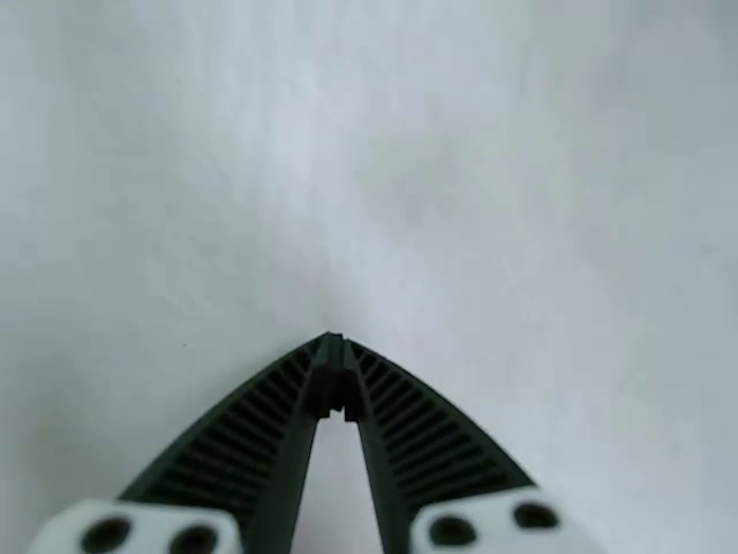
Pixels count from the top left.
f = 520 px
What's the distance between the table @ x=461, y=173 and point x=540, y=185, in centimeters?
1.9 cm or so.
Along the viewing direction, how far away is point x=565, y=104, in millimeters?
125 mm.
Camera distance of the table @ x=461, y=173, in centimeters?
Somewhere near 12.9 cm.
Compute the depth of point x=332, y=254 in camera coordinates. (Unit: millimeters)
Approximately 134 mm.
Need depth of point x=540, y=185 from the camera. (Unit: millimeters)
Looks like 127 mm.
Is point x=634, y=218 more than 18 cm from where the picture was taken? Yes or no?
No
